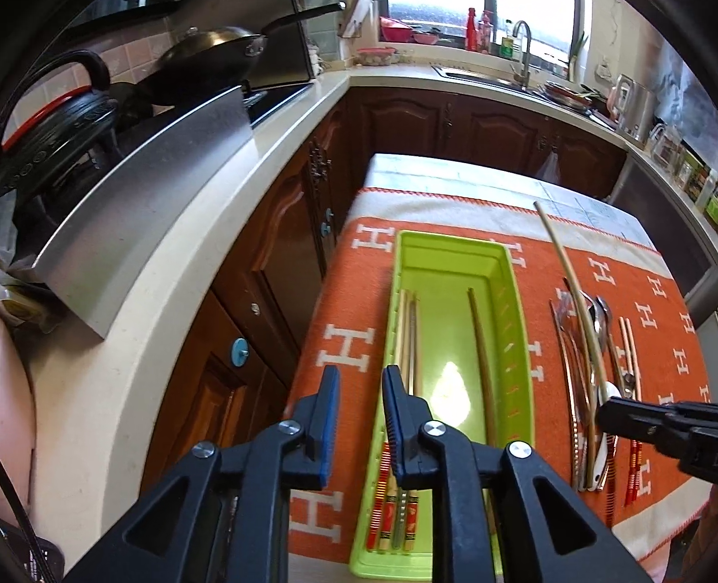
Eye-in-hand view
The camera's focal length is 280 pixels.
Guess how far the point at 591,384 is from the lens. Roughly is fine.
Depth: 20cm.
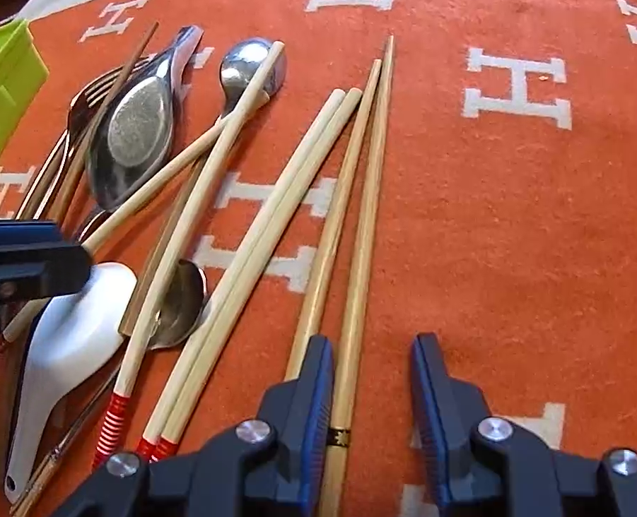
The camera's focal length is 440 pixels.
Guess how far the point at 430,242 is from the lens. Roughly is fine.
Depth: 14cm.
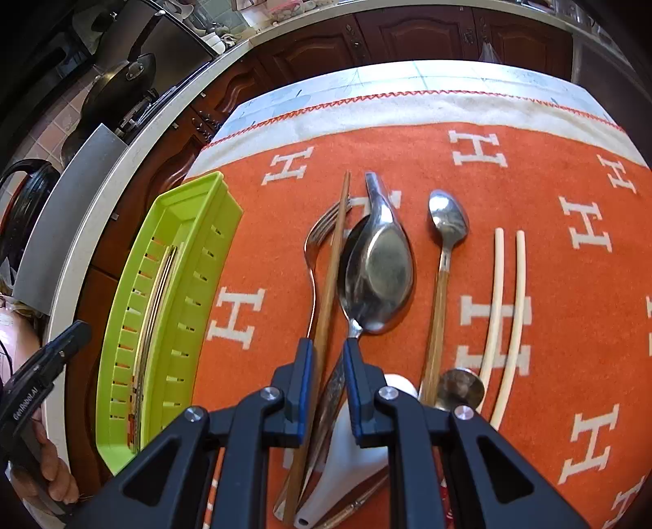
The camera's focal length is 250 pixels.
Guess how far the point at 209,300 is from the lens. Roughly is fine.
Depth: 19cm.
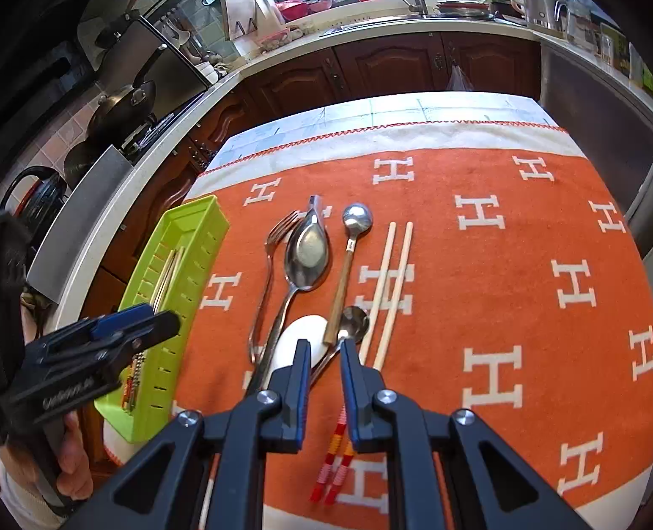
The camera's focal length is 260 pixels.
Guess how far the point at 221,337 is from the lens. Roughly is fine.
Depth: 23cm.
